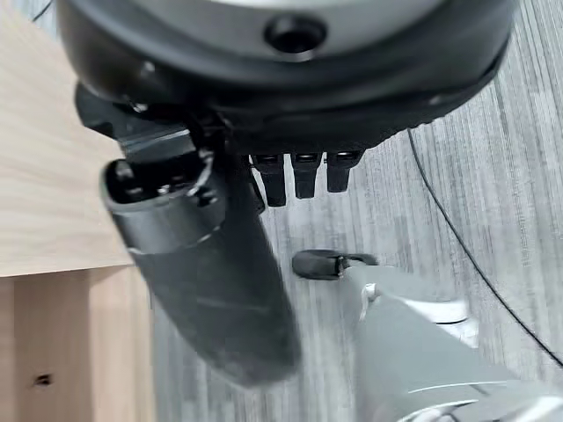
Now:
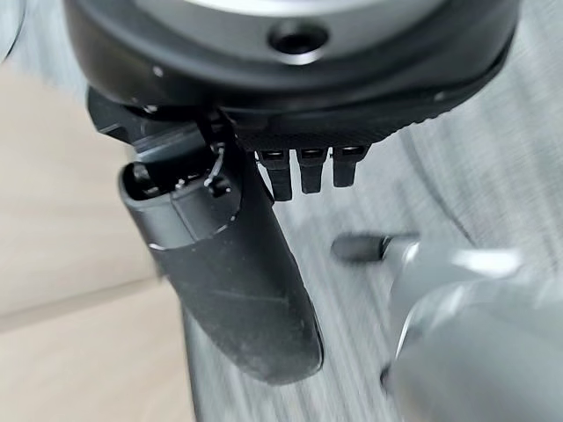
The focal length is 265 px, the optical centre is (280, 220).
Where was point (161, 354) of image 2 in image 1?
[129, 342]
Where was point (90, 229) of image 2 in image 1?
[80, 205]
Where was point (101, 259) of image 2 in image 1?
[86, 237]
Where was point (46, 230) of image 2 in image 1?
[36, 200]
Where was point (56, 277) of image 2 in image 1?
[38, 249]
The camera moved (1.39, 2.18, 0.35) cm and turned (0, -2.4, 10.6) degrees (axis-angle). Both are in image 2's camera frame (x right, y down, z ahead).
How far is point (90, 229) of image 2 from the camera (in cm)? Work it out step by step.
In image 1: (80, 205)
Lens distortion: small
Corrected for the turn = (80, 205) rotated by (0, 2.4, -10.6) degrees = (97, 240)
Disparity in y = 240 - 229 = 11 px
Pixels from centre = 240 - 220 = 20 px
Depth = (focal length * move down - pixels from centre * move ahead) / disparity = (265 * 2.18 - 20 * 0.35) / 11 = (577.7 - 7) / 11 = 570.7 / 11 = 51.9 cm
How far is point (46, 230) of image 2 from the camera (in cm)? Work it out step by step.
In image 1: (36, 200)
Lens distortion: small
Corrected for the turn = (36, 200) rotated by (0, 2.4, -10.6) degrees = (56, 243)
Disparity in y = 243 - 230 = 13 px
Pixels from centre = 243 - 220 = 23 px
Depth = (focal length * move down - pixels from centre * move ahead) / disparity = (265 * 2.18 - 23 * 0.35) / 13 = (577.7 - 8.05) / 13 = 569.65 / 13 = 43.8 cm
